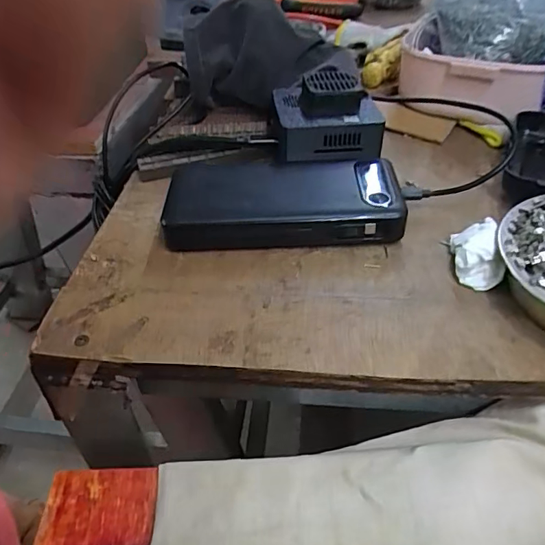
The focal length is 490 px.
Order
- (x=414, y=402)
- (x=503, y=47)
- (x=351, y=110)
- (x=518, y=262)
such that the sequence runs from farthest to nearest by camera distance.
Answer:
1. (x=503, y=47)
2. (x=351, y=110)
3. (x=414, y=402)
4. (x=518, y=262)

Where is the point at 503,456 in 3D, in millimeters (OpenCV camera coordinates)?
(115, 91, 246)

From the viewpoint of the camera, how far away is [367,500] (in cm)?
23.0

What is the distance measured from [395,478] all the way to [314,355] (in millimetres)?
69

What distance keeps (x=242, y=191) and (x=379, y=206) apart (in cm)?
8.8

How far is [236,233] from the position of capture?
0.306m

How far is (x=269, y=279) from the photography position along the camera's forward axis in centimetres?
29.7

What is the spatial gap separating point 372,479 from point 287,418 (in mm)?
85

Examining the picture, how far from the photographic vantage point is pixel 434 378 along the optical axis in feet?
0.794

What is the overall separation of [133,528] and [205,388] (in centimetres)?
9.1

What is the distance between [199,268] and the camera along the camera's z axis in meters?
0.310

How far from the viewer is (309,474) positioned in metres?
0.240

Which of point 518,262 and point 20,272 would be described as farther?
point 20,272

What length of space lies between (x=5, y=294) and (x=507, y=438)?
118.7 centimetres

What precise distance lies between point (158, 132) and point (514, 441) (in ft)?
1.101

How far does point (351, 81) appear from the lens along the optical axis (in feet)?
1.210

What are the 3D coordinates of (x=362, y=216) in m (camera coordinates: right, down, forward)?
(0.056, -0.034, 0.305)

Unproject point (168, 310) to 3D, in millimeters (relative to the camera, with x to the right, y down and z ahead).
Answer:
(-59, 22, 282)

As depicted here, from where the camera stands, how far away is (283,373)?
9.92 inches

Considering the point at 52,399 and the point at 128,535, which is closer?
the point at 128,535

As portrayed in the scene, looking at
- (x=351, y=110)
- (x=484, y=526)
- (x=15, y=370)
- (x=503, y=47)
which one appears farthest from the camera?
(x=15, y=370)

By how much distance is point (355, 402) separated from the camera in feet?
0.982

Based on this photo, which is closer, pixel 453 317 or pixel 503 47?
pixel 453 317
